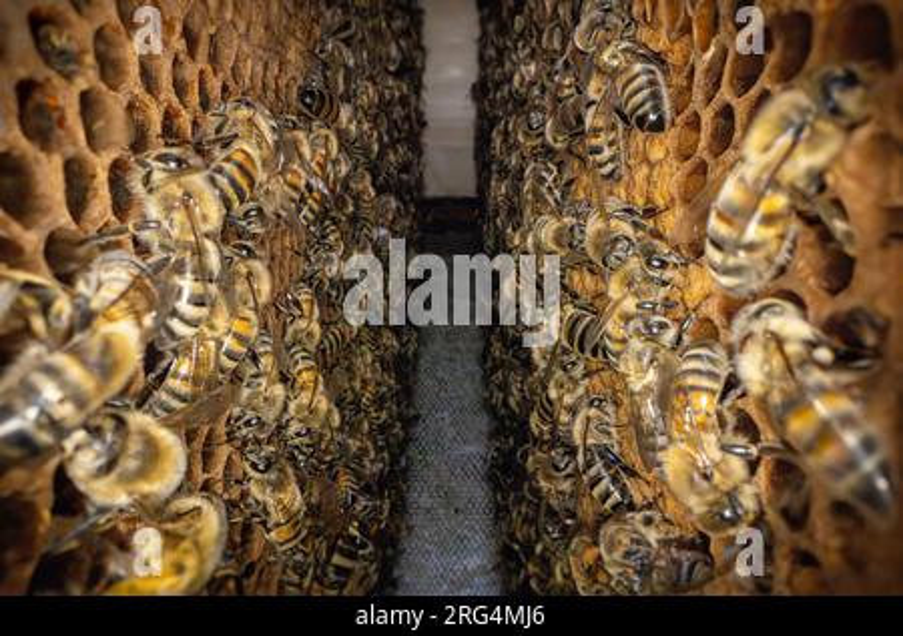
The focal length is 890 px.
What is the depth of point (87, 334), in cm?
4.9
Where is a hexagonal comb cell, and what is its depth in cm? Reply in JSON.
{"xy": [43, 115], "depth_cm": 5.6}
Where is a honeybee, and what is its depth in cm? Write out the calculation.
Location: (783, 179)
Edges: (725, 289), (845, 67)
Size in the image = sqrt((845 - 725)**2 + (289 - 67)**2) = 252 px
Physical size ~ 1.4 cm
Depth = focal length * physical size / size in the image = 890 * 1.4 / 252 = 4.9 cm
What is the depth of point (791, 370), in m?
0.047
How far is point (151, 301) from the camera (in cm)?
5.3
